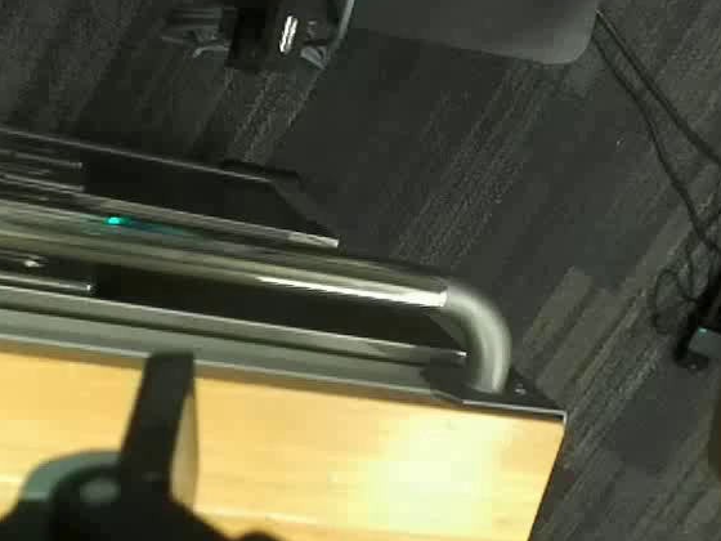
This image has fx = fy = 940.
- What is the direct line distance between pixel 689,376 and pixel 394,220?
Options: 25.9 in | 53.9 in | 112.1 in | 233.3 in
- 25.9 in
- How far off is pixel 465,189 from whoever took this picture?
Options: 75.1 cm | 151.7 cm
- 151.7 cm
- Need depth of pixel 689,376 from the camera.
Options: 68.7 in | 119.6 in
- 68.7 in
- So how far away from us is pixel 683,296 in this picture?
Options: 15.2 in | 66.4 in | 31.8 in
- 66.4 in
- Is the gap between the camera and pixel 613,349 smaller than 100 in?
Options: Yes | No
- Yes
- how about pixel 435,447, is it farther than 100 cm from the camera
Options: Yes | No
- No
